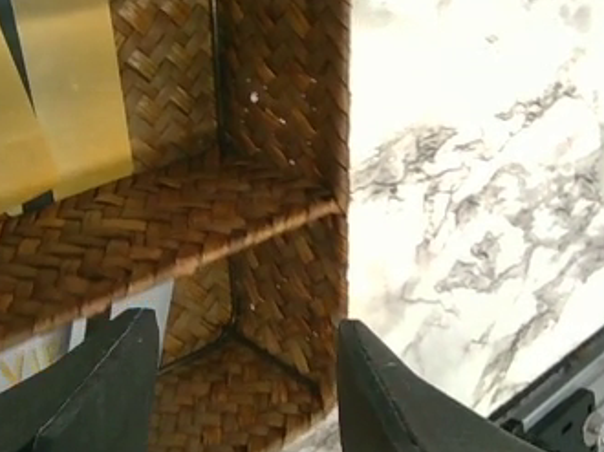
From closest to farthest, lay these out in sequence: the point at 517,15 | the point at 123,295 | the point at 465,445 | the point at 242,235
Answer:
the point at 465,445 → the point at 123,295 → the point at 242,235 → the point at 517,15

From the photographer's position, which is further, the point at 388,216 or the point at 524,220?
the point at 524,220

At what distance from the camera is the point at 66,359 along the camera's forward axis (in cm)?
11.2

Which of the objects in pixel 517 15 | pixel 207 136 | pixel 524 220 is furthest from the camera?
pixel 524 220

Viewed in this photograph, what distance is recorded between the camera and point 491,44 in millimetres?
470

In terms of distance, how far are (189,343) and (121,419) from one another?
0.815 ft

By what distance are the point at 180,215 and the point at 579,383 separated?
1.465ft

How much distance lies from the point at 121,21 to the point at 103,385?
7.57 inches

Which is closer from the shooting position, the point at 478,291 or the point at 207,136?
the point at 207,136

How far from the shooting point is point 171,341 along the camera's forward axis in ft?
1.078

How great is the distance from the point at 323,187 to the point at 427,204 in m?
0.188

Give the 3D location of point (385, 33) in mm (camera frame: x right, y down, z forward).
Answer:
(46, -107, 405)

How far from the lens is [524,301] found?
1.732 feet

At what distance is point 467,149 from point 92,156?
26.9 cm

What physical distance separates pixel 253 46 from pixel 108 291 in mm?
117

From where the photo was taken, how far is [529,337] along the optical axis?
539 millimetres

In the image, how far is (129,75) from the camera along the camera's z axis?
0.892ft

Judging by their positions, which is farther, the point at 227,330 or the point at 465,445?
the point at 227,330

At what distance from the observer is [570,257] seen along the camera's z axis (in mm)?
564

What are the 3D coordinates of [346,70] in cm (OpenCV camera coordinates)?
(1.5, -5.2, 24.4)

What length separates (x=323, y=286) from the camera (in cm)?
28.8

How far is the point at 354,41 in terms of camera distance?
1.279ft

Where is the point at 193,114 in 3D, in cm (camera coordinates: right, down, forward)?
(-4.5, -4.6, 29.9)
